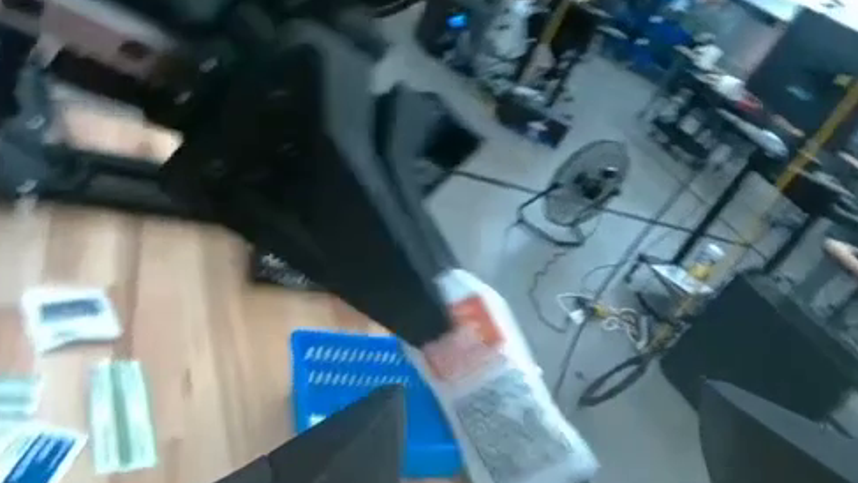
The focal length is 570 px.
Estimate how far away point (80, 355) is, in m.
0.398
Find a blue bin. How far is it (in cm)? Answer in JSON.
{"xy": [342, 364], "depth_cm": 47.0}
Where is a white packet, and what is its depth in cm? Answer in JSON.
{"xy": [527, 453], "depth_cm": 14.5}
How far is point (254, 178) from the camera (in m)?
0.150
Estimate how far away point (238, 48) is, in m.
0.136
